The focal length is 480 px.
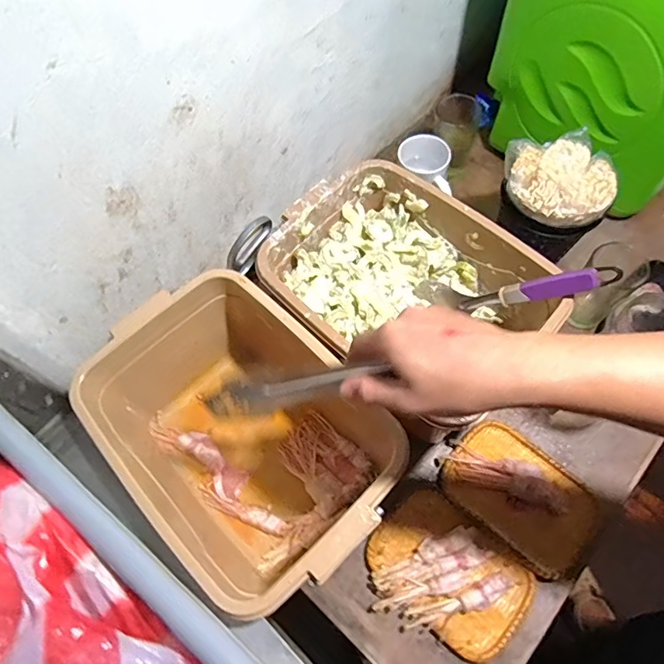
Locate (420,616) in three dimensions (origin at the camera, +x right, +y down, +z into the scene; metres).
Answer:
(0.104, 0.332, 0.562)

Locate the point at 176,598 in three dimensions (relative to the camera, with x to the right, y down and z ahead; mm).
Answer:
(-113, 194, 349)

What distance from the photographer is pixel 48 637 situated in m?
0.327

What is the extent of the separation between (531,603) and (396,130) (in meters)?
0.775

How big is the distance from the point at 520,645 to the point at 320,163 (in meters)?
0.707

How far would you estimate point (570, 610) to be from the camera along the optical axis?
3.675 feet

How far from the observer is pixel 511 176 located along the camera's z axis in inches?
25.25

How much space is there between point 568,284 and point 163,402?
21.52 inches

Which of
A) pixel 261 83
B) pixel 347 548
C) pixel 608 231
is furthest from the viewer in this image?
pixel 608 231

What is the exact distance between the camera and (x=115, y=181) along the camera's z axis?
1.655 feet

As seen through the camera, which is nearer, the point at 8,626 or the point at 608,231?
the point at 8,626

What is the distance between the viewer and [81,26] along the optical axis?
0.385 metres

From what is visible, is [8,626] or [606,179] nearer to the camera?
[8,626]

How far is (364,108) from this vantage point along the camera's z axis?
76.9 cm

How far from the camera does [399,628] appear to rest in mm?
570

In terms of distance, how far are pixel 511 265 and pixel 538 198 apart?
0.319ft

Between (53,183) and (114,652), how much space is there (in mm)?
397

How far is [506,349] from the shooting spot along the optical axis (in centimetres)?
31.7

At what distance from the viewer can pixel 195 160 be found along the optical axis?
22.18 inches

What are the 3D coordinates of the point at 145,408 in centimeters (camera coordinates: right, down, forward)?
(-26.0, 10.7, 67.1)

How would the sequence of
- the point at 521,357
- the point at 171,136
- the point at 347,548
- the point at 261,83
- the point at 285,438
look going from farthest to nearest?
the point at 285,438 → the point at 261,83 → the point at 171,136 → the point at 347,548 → the point at 521,357

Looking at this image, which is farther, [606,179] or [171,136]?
[606,179]

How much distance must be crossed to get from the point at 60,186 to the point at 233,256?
288 mm
